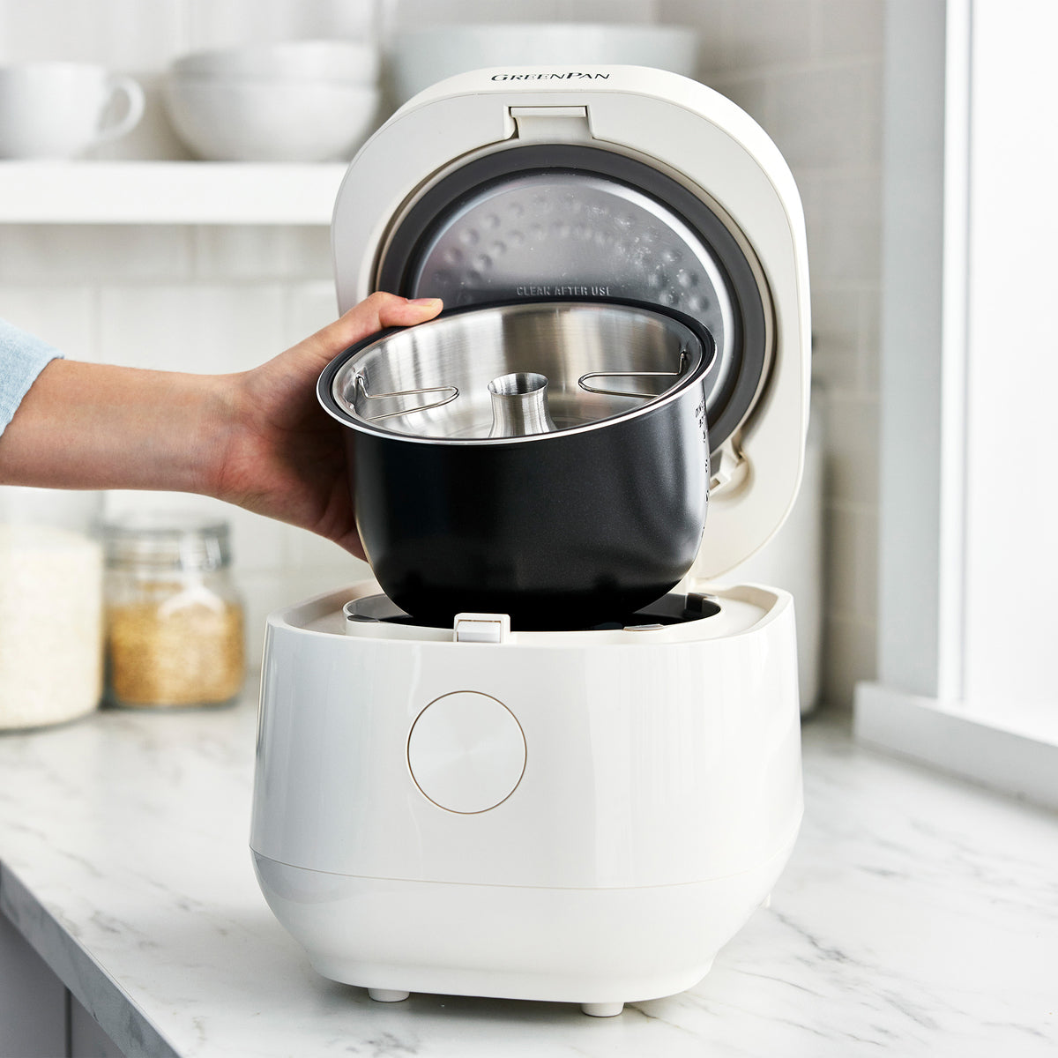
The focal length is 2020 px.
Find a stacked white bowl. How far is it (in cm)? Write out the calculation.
Position in the image: (276, 100)
Opposite edges: (166, 106), (377, 93)
Apparent size = sqrt((377 - 166)**2 + (106 - 93)**2) = 211 px
Physical size ~ 15.3 cm
Depth = focal length * physical size / apparent size = 2020 * 15.3 / 211 = 146.5 cm
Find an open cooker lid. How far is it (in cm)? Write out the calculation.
Position in the image: (607, 240)
Opposite edges: (408, 105), (806, 376)
Apparent size = sqrt((806 - 408)**2 + (376 - 105)**2) = 482 px
Physical size ~ 24.3 cm
Depth = focal length * physical size / apparent size = 2020 * 24.3 / 482 = 101.8 cm
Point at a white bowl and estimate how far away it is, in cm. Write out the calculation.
Position in the image: (533, 49)
Opposite edges: (390, 56), (696, 41)
Apparent size = sqrt((696 - 390)**2 + (56 - 41)**2) = 306 px
Physical size ~ 22.6 cm
Depth = focal length * physical size / apparent size = 2020 * 22.6 / 306 = 149.2 cm
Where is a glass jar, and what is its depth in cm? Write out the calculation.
Position in the image: (173, 612)
Opposite edges: (162, 514), (181, 704)
Apparent size = sqrt((181 - 162)**2 + (704 - 514)**2) = 191 px
Physical size ~ 14.5 cm
Depth = focal length * physical size / apparent size = 2020 * 14.5 / 191 = 153.4 cm
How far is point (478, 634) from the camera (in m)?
0.936
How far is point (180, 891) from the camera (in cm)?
115.4
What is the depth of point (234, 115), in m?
1.449
